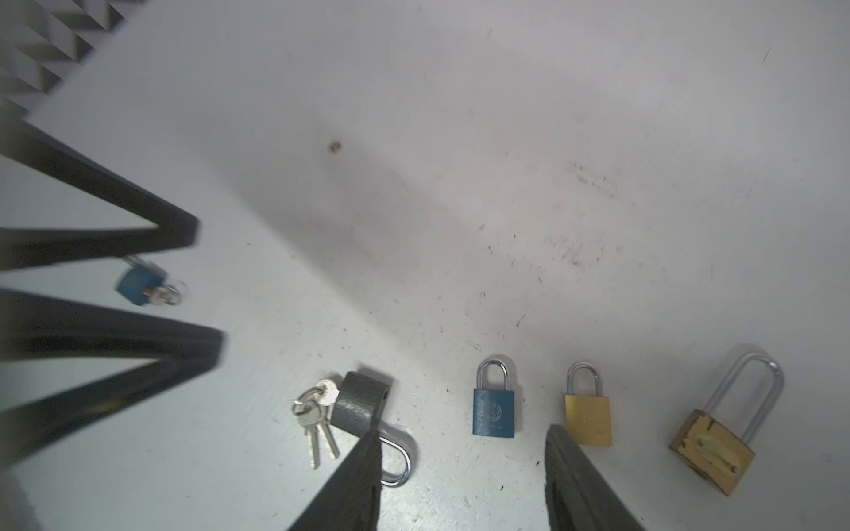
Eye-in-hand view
camera-to-small brass padlock located at [588, 421] distance ... 161 mm.
depth to the blue padlock located at [494, 410] ... 171 mm.
the small brass padlock located at [588, 421] to the blue padlock located at [494, 410] dist ... 50 mm.
gripper opening for the blue padlock located at [494, 410] ... 24 mm.
